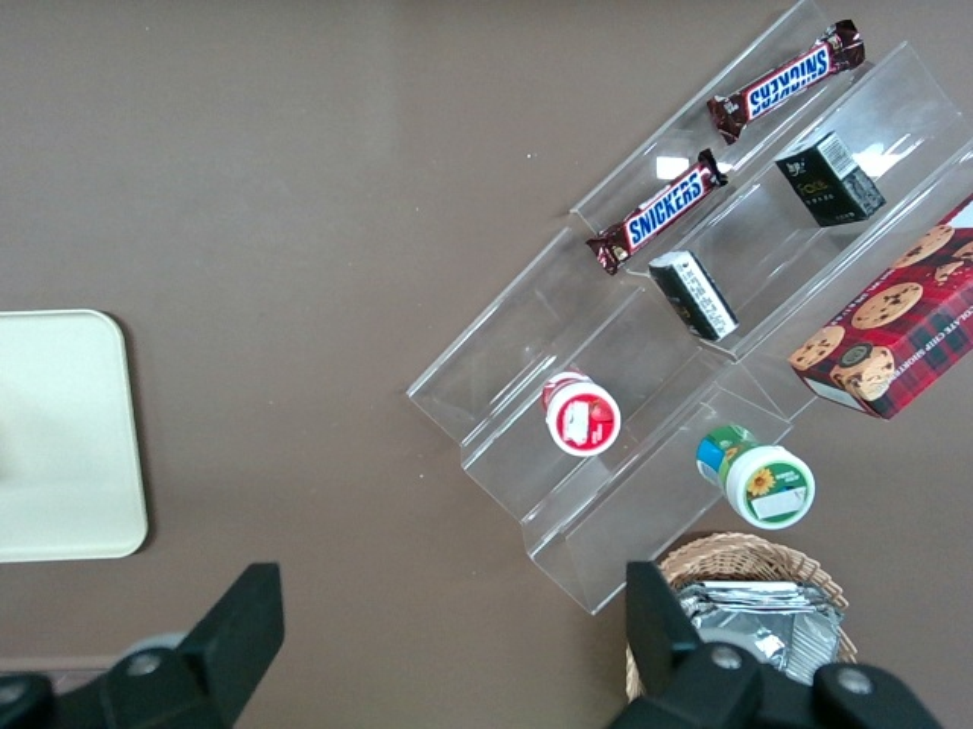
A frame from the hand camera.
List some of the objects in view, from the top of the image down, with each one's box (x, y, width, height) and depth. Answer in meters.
- clear acrylic display stand: [409, 0, 461, 442], 0.600 m
- clear acrylic display stand: [409, 44, 561, 568], 0.536 m
- small black box: [775, 132, 111, 94], 0.436 m
- chocolate bar: [587, 149, 140, 126], 0.498 m
- chocolate bar: [649, 251, 90, 91], 0.425 m
- white red round container: [541, 371, 81, 86], 0.411 m
- white green round container: [696, 424, 119, 106], 0.366 m
- woven wicker basket: [626, 533, 231, 167], 0.621 m

